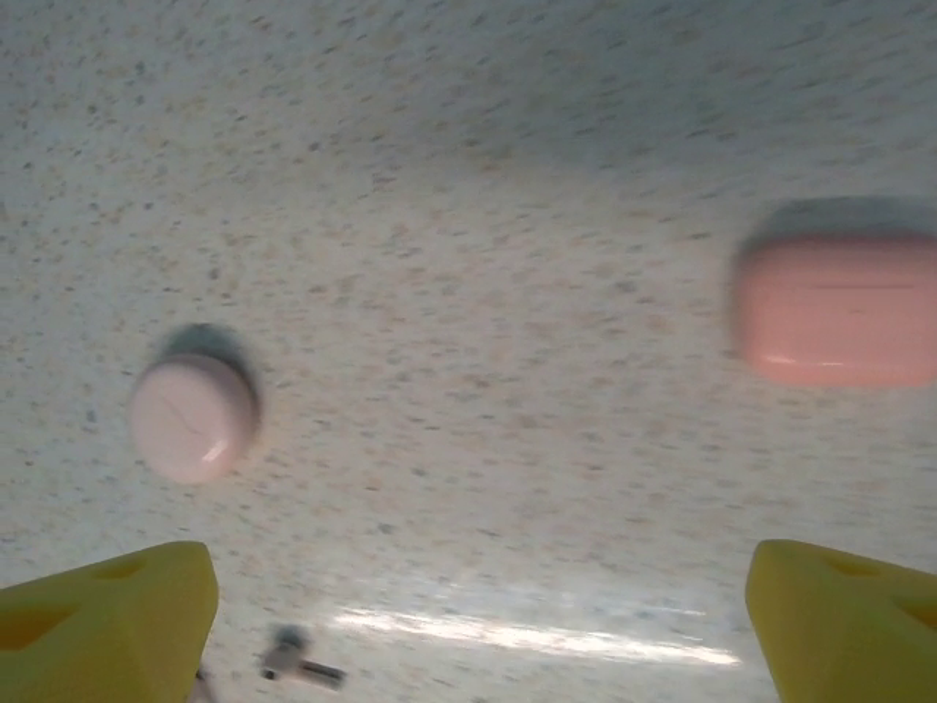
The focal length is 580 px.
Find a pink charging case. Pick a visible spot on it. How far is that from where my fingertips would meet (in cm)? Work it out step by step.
Where the fingertips would meet: at (479, 570), depth ~ 9.3 cm
Pink charging case: at (838, 311), depth ~ 15.8 cm
Ahead = object depth - fingertip depth = 15.8 - 9.3 = 6.5 cm
Right of the fingertips ~ 10.1 cm
Down from the fingertips ~ -4.7 cm
Straight-line distance = sqrt(ahead**2 + right**2 + down**2) = sqrt(6.5**2 + 10.1**2 + (-4.7)**2) = 12.9 cm
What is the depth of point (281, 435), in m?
0.221
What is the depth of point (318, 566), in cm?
22.3
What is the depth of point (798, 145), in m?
0.175
